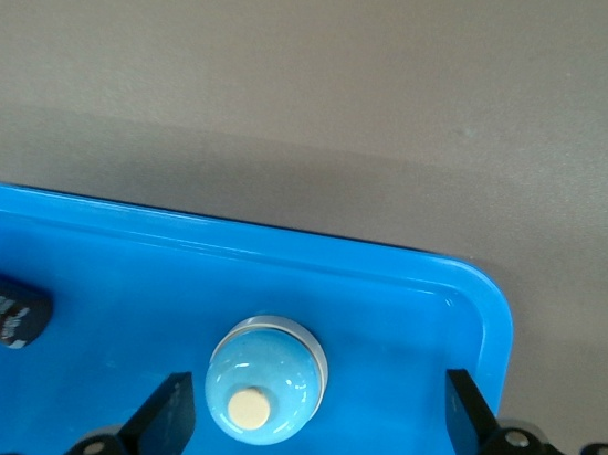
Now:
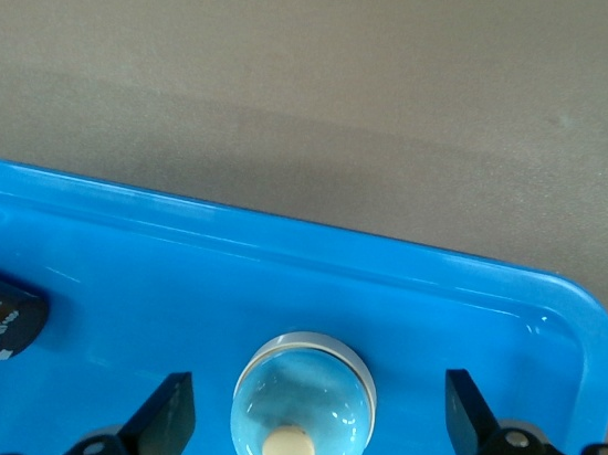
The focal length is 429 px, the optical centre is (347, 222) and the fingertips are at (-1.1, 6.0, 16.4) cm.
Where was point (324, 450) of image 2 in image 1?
[278, 407]
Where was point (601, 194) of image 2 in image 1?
[503, 191]
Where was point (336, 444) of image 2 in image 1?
[289, 403]
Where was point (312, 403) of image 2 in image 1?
[269, 372]
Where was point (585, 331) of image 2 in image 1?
[484, 305]
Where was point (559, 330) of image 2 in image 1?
[465, 305]
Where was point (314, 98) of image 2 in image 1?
[263, 121]
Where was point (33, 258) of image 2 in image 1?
[37, 265]
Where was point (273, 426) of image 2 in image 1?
[237, 390]
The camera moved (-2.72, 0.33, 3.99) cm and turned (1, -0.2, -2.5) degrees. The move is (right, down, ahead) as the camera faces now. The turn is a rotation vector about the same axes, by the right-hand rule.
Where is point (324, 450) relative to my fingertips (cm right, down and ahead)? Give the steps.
Same point in image 1: (278, 407)
Lens distortion: small
Without the rotation = (278, 407) rotated by (-1, 0.2, 2.5) degrees = (271, 413)
Parallax in x = 271 - 324 = -53 px
Pixels from centre = 271 - 347 = -76 px
Depth = (focal length · move right - pixels from centre · move ahead) / parallax = (429 · (-2.72) - (-76) · 3.99) / (-53) = (-1166.88 - (-303.24)) / (-53) = -863.64 / (-53) = 16.3 cm
Right of the camera = (x - centre x) · depth / focal length = (324 - 347) · 16.3 / 429 = -0.9 cm
Down from the camera = (y - centre y) · depth / focal length = (450 - 222) · 16.3 / 429 = 8.7 cm
From the fingertips = (right, down, depth) - fingertips = (-0.9, 8.7, 16.3) - (-1.1, 6.0, 16.4) = (0.2, 2.7, -0.1) cm
Between the fingers? no
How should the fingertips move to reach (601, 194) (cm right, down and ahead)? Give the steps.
Same point in image 1: (503, 191)
Lens distortion: small
Without the rotation = (503, 191) rotated by (-1, 0.2, 2.5) degrees = (506, 205)
Parallax in x = 506 - 601 = -95 px
Pixels from centre = 506 - 347 = 159 px
Depth = (focal length · move right - pixels from centre · move ahead) / parallax = (429 · (-2.72) - 159 · 3.99) / (-95) = (-1166.88 - 634.41) / (-95) = -1801.29 / (-95) = 19.0 cm
Right of the camera = (x - centre x) · depth / focal length = (601 - 347) · 19.0 / 429 = 11.2 cm
Down from the camera = (y - centre y) · depth / focal length = (194 - 222) · 19.0 / 429 = -1.2 cm
From the fingertips = (right, down, depth) - fingertips = (11.2, -1.2, 19.0) - (-1.1, 6.0, 16.4) = (12.3, -7.2, 2.6) cm
Between the fingers? no
